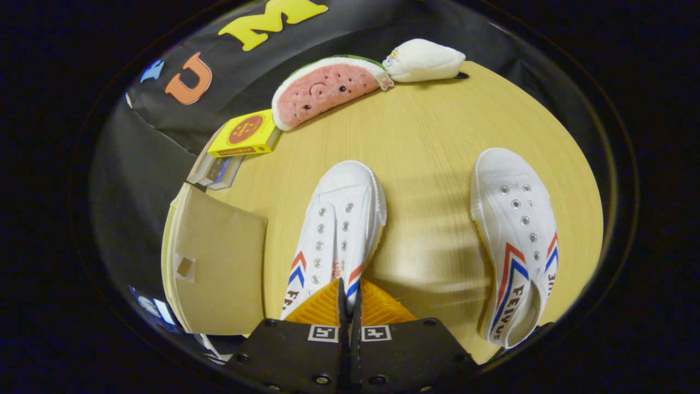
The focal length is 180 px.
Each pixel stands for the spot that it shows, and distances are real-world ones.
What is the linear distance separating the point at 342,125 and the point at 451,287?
0.361 m

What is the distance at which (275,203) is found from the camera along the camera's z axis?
31.1 centimetres

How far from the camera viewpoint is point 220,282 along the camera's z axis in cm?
17.0

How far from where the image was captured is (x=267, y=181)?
14.02 inches

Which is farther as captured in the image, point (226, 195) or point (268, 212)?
point (226, 195)

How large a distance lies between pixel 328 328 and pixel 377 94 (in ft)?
1.484

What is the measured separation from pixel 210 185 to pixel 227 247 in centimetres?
43.8

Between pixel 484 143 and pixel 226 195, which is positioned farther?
pixel 226 195

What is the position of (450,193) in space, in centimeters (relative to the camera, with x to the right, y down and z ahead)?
(11.1, -0.9, 18.3)

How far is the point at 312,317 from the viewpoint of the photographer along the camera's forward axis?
81mm

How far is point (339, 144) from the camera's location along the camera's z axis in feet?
1.008

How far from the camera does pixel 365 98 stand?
1.133ft

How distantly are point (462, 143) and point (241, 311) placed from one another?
1.463ft

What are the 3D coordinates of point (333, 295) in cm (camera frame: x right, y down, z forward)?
(-1.6, 7.9, 11.0)

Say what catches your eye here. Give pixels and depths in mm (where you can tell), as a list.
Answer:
- counter (432, 137): 232 mm
- yellow carton (245, 133): 401 mm
- storage box (218, 262): 181 mm
- white plush (424, 59)
- watermelon-slice plush (325, 87): 286 mm

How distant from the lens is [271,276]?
23.8cm

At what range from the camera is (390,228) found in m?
0.197

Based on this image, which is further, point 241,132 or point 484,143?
point 241,132
